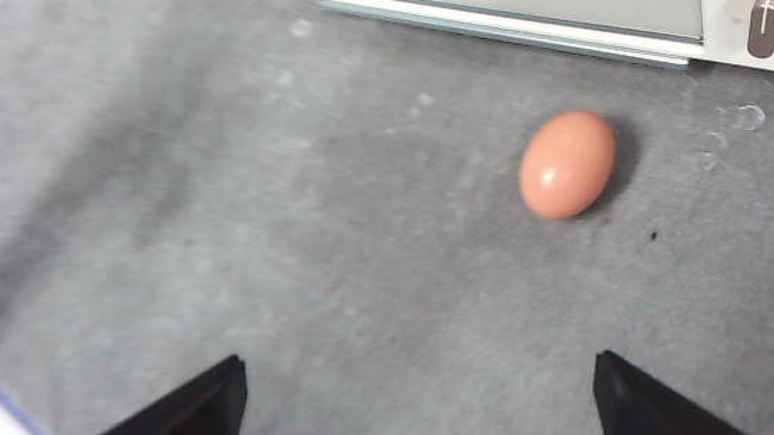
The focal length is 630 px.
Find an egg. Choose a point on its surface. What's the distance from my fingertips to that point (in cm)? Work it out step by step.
Where the fingertips would meet: pixel (424, 373), depth ~ 12.3 cm
Egg: pixel (568, 157), depth ~ 30.9 cm
Ahead = object depth - fingertip depth = 30.9 - 12.3 = 18.6 cm
Right of the fingertips ~ 7.2 cm
Down from the fingertips ~ -6.1 cm
Distance = sqrt(ahead**2 + right**2 + down**2) = sqrt(18.6**2 + 7.2**2 + (-6.1)**2) = 20.9 cm
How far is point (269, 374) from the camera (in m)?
0.367
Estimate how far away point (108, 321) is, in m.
0.438
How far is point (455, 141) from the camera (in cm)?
38.4
